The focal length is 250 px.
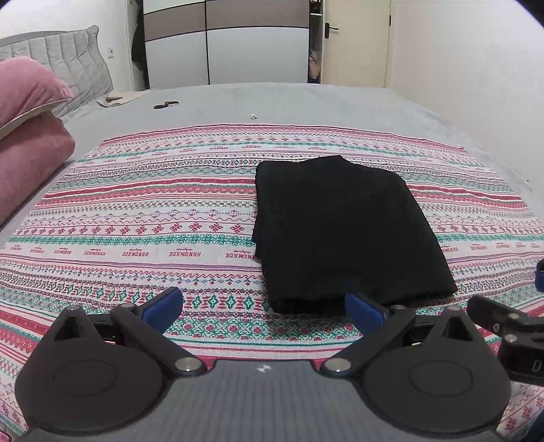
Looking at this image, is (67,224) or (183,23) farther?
(183,23)

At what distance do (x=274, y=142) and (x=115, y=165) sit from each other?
365mm

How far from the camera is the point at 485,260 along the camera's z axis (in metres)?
0.239

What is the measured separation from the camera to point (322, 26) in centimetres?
156.1

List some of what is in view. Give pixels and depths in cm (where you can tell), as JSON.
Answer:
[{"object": "grey headboard", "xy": [61, 58]}, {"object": "beige cloth", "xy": [116, 99], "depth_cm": 121.3}, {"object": "patterned cloth", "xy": [153, 218], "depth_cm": 31.8}, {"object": "grey bed", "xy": [306, 105], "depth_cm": 82.5}]

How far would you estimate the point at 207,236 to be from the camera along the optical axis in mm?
285

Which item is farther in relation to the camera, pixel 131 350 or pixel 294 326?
pixel 294 326

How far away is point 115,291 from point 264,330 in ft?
0.511

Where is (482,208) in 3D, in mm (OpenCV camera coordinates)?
(391, -37, 341)

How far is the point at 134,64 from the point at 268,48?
3.956ft

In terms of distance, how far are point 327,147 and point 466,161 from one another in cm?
41.0

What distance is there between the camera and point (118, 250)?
0.878 ft

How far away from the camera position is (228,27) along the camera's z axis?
60.86 inches

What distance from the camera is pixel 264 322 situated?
203 millimetres

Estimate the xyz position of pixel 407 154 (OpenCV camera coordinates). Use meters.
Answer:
(0.310, -0.165, 0.492)

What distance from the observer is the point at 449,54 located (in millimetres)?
1083

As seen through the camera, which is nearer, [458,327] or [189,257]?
[458,327]

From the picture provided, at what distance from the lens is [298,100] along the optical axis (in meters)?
0.894
